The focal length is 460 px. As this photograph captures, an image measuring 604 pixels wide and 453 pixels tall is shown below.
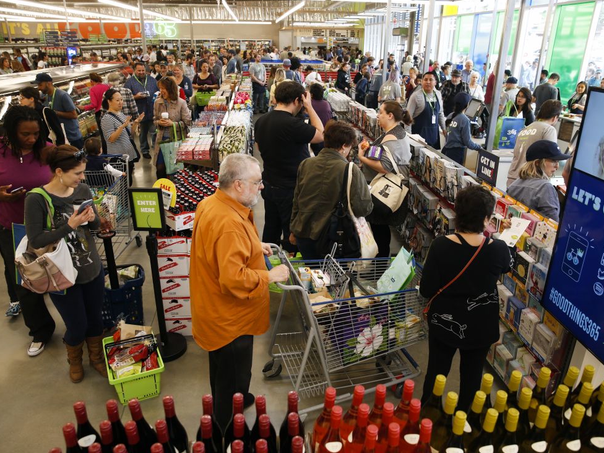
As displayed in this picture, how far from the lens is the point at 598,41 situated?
41.3ft

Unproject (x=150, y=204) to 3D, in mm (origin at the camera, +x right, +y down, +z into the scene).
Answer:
(-1089, -158, 3318)

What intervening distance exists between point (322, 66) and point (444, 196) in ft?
52.0

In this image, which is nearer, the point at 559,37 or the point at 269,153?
the point at 269,153

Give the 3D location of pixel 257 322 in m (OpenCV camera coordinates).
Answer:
(-0.25, 0.54, 2.60)

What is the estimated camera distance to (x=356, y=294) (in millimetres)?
3277

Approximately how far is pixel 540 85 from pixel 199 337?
10.3 meters

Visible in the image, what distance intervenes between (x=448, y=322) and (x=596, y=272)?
804 millimetres

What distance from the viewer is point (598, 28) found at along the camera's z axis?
41.0ft

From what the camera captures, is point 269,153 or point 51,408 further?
point 269,153

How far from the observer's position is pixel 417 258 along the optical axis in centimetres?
506

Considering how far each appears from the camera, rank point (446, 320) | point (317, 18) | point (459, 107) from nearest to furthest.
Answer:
point (446, 320) → point (459, 107) → point (317, 18)

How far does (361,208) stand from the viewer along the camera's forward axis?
3584mm

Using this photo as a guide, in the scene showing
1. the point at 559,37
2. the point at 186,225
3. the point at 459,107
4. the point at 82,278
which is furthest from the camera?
the point at 559,37

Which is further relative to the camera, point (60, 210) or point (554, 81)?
point (554, 81)

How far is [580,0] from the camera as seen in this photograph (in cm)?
1280

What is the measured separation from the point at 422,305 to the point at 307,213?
1.15m

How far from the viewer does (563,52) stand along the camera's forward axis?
1417 cm

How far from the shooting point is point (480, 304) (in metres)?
2.51

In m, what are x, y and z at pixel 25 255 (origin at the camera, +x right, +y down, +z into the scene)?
(-1.80, 0.19, 3.02)

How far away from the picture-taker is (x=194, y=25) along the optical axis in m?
40.3

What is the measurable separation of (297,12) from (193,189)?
35.6 metres

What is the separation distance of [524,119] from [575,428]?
340 inches
